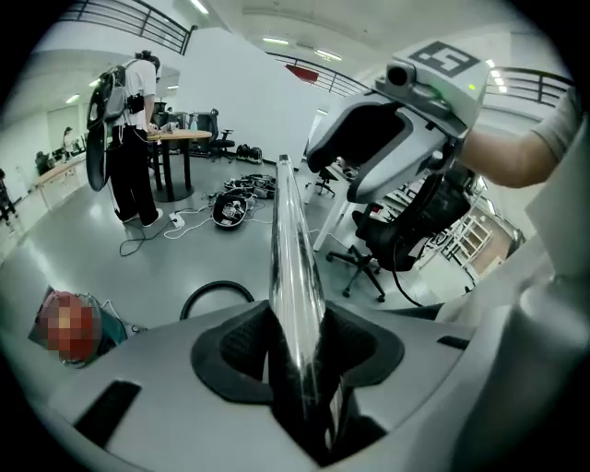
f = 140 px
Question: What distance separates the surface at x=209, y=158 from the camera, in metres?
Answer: 2.87 m

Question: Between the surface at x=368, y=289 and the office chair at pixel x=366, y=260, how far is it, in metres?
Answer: 0.30 m

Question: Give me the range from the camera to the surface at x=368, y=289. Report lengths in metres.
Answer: 1.21 m

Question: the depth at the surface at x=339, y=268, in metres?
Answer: 1.33 m

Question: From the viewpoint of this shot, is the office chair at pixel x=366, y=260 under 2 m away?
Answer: Yes

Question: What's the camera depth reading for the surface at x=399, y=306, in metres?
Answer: 1.14 m

